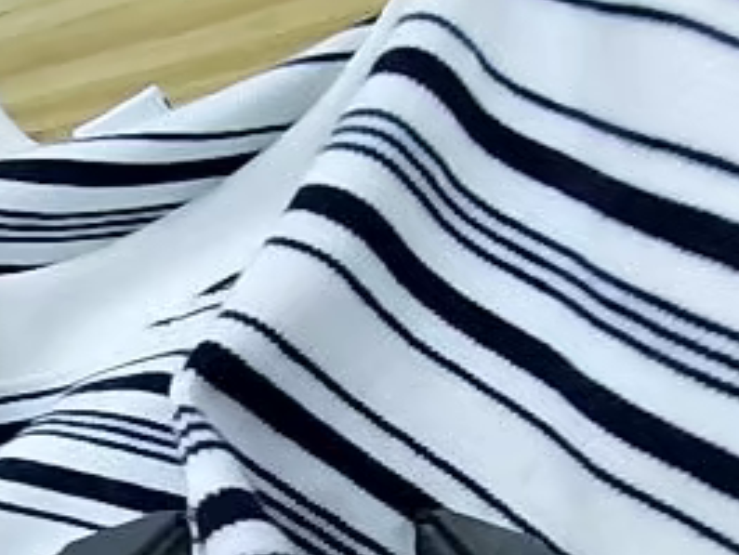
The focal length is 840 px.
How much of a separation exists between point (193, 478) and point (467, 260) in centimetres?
4.6

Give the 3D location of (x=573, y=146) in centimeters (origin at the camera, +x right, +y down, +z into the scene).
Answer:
(2.7, -1.6, 12.1)

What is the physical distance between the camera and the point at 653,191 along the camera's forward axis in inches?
4.49

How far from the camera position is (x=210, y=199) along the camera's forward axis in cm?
15.5

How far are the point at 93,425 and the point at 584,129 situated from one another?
0.274 ft

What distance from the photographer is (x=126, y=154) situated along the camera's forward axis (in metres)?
0.158

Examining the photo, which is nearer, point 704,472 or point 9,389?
point 704,472

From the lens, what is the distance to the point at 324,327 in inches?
4.49

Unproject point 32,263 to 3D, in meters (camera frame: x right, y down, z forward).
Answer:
(-0.060, -0.002, 0.153)

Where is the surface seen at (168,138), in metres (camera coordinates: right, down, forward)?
(-0.036, -0.024, 0.158)

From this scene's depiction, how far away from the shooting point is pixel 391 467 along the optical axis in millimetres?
106

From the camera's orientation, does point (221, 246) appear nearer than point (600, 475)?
No

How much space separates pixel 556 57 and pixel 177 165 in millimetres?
67

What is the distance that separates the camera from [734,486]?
0.090 meters

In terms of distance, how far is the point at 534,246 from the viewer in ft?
0.381

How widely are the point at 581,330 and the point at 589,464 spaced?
1.8cm

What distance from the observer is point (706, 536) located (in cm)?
8.8

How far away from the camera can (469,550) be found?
3.61 inches

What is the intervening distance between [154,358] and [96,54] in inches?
3.69
